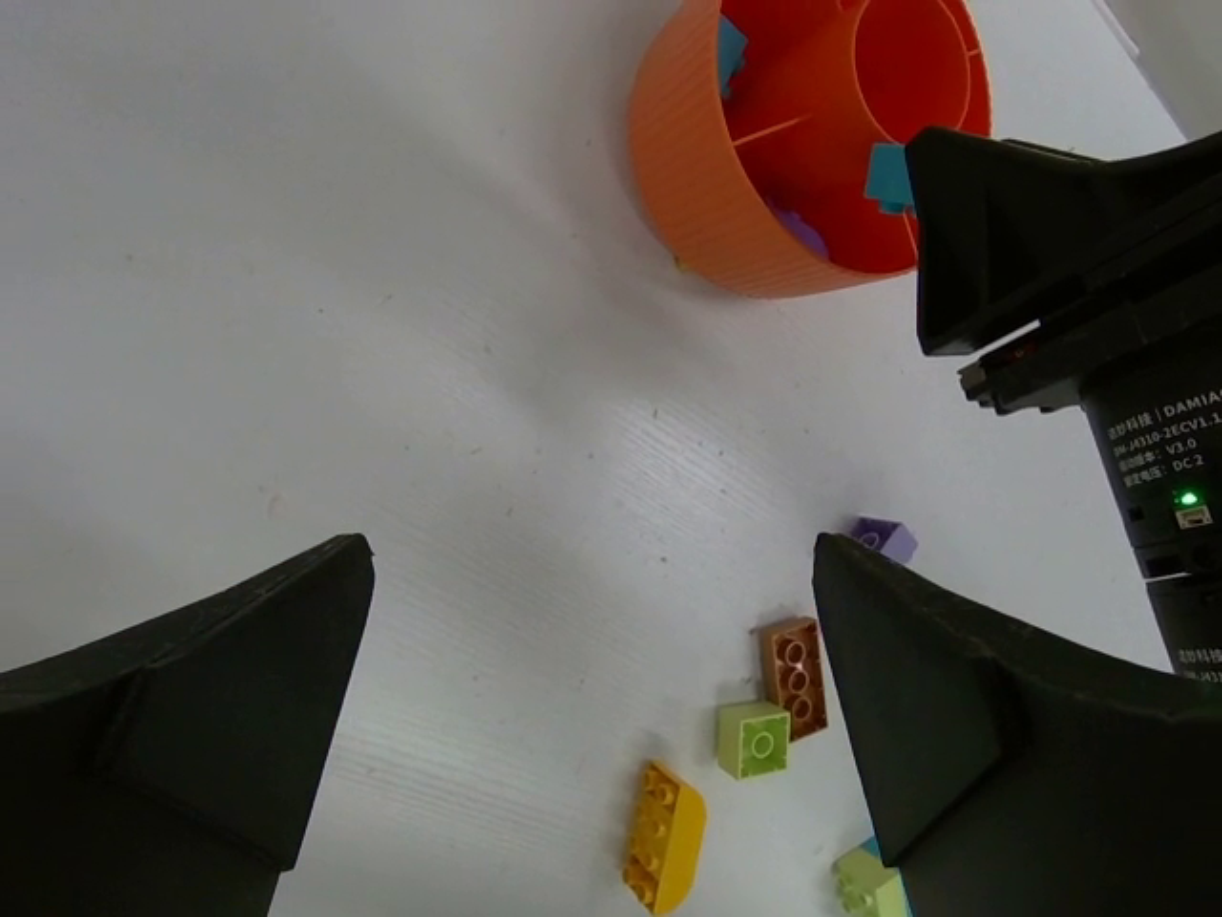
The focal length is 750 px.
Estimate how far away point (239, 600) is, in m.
0.11
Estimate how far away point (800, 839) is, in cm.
42.7
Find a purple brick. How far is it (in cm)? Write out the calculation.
Position in the image: (888, 535)
Opposite edges: (856, 521), (914, 550)
Size in pixels = √((914 - 856)² + (550 - 521)²) = 65 px
Real size ≈ 3.5 cm
Depth = focal length · real size / size in pixels = 750 · 3.5 / 65 = 40.4 cm
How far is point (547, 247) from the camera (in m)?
0.34
